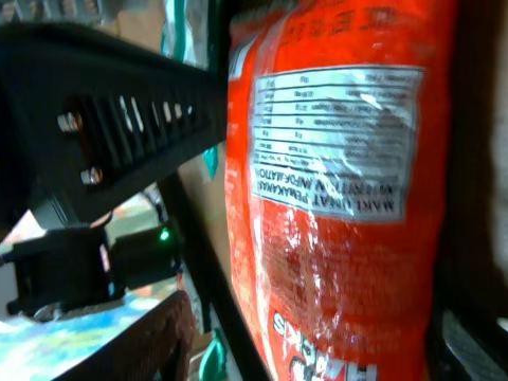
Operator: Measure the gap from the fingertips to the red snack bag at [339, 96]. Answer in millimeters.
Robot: I'd put it at 60 millimeters.
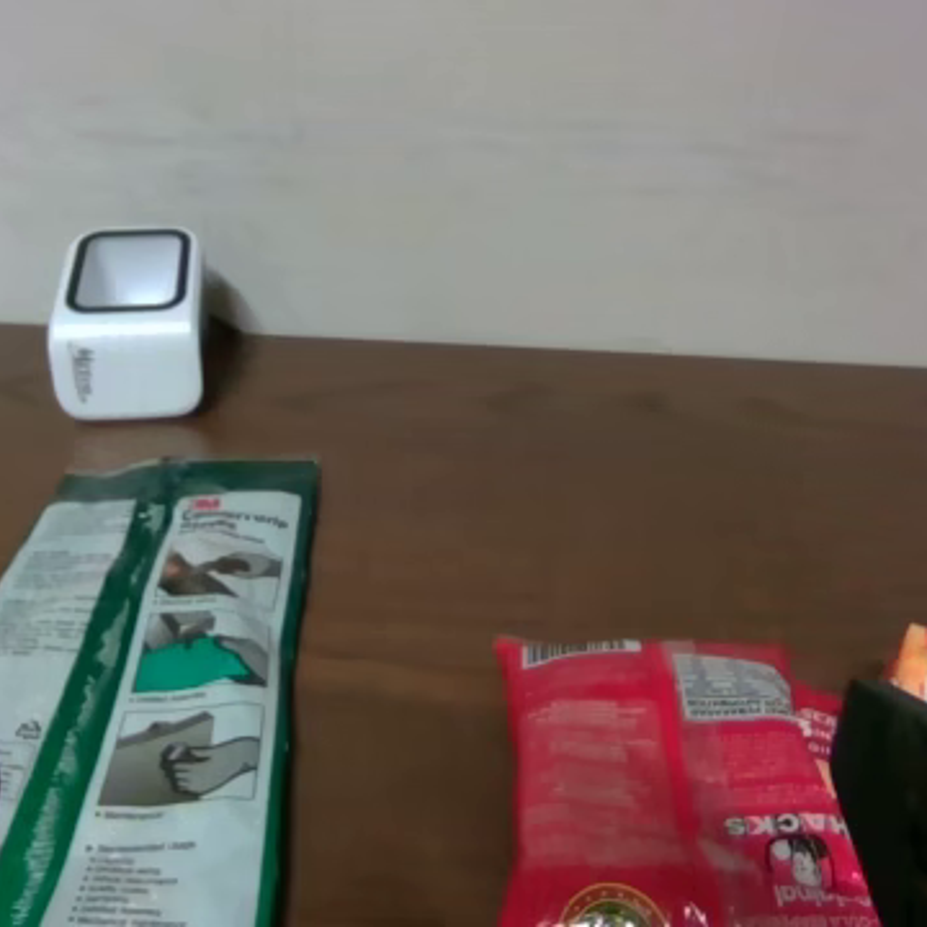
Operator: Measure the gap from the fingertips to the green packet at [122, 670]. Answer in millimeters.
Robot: I'd put it at 246 millimeters.
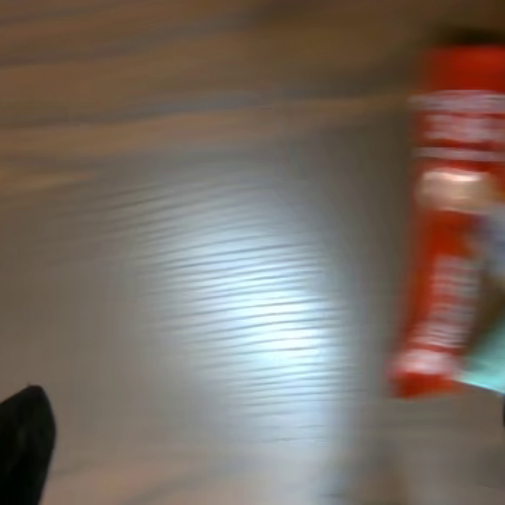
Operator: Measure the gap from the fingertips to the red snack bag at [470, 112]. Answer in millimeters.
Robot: I'd put it at 133 millimeters.
